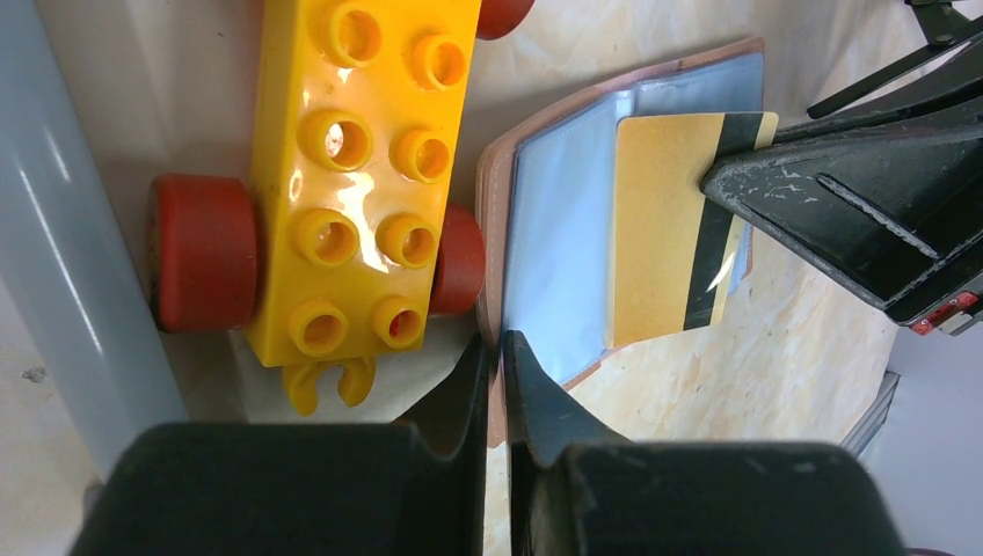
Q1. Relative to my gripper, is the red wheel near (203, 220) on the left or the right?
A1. From the hand's current position, the red wheel near (203, 220) is to the left.

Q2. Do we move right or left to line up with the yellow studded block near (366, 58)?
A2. To grasp the yellow studded block near (366, 58), the jaws have to slide left.

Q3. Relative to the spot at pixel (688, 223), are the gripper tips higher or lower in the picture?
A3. The gripper tips are lower in the picture.

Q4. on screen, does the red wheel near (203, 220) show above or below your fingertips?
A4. In the picture, the red wheel near (203, 220) is above the fingertips.

